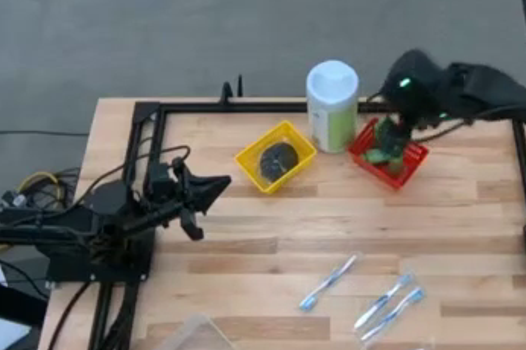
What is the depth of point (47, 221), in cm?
83.0
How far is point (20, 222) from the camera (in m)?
0.81
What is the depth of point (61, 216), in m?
0.84
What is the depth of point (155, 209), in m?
0.84
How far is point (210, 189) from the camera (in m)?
0.87
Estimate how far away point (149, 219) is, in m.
0.85
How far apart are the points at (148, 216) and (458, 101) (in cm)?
55.6
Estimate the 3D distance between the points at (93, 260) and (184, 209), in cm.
26.5
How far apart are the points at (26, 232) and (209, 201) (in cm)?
31.0
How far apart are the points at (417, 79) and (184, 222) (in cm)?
43.9
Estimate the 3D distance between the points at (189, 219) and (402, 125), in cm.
40.0
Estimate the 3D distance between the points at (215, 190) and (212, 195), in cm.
1.1
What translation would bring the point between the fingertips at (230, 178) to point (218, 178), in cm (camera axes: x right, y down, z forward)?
-2.1, 0.0, -0.6
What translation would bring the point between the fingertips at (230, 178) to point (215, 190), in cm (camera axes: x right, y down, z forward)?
-2.5, 2.2, -1.3
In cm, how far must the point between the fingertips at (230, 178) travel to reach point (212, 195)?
4.4
